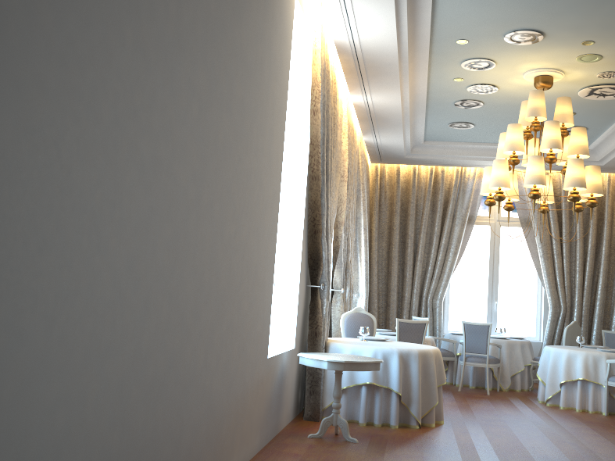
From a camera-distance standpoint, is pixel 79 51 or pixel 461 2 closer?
pixel 79 51

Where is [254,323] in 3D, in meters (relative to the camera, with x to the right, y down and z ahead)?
(-0.41, 0.73, 5.41)

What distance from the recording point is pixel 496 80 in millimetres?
9066

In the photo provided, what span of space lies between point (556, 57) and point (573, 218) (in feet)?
19.5

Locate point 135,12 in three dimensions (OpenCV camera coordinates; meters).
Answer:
(-0.72, -0.92, 2.90)

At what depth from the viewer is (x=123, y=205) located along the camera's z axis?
114 inches

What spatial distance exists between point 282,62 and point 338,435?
3569mm

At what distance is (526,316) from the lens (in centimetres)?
1971

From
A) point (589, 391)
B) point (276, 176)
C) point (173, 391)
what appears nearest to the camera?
point (173, 391)

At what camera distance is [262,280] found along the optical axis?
559cm

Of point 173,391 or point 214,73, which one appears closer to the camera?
point 173,391

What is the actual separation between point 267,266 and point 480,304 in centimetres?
1524

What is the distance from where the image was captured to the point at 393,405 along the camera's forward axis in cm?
741

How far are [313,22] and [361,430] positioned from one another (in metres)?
4.30

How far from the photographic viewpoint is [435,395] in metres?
7.63

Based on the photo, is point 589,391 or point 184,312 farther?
point 589,391

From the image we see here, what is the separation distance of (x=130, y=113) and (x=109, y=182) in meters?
0.34

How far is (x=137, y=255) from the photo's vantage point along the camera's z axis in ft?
10.1

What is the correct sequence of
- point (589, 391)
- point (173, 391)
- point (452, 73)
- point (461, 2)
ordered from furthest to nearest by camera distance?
point (589, 391), point (452, 73), point (461, 2), point (173, 391)

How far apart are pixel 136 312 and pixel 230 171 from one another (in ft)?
5.21

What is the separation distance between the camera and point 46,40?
2239 millimetres

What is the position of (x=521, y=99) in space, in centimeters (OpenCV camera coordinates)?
(306, -187, 983)

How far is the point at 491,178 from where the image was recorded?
27.4 ft
